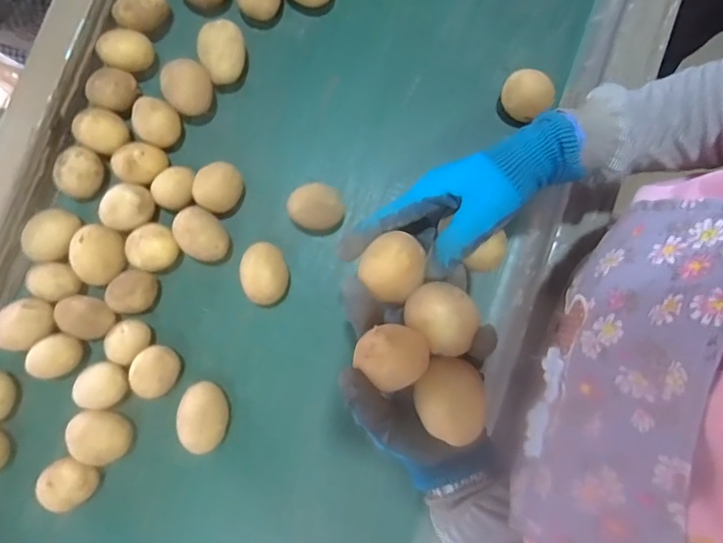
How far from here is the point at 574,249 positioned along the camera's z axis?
46.4 cm

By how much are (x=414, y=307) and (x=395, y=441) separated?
0.322ft

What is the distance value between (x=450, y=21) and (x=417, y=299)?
1.168 ft

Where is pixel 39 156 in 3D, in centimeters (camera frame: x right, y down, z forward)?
(-32.6, -11.6, 50.9)

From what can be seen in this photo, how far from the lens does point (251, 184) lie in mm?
540

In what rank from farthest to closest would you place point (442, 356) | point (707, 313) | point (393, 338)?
point (442, 356) → point (393, 338) → point (707, 313)

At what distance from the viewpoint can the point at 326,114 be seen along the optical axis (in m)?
0.554

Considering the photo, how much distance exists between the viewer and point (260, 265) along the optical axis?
0.500m

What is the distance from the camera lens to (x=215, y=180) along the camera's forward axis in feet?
1.646

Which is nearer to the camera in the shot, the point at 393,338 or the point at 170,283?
the point at 393,338

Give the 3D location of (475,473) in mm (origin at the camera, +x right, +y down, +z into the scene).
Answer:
(86, 151, 379)

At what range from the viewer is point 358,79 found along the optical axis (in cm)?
55.1

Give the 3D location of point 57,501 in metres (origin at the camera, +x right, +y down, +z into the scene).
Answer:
(-0.291, 0.220, 0.482)

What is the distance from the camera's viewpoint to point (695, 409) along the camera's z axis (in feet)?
0.732

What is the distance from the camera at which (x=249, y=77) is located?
0.551m

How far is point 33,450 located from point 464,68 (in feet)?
2.026

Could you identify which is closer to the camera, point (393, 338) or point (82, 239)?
point (393, 338)

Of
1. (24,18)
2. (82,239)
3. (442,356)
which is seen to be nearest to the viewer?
(442,356)

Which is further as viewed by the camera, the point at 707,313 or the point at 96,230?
the point at 96,230

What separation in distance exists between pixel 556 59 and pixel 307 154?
0.916 feet

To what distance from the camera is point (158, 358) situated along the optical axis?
494mm

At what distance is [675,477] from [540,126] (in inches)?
9.57

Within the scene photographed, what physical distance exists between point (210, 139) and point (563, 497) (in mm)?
465
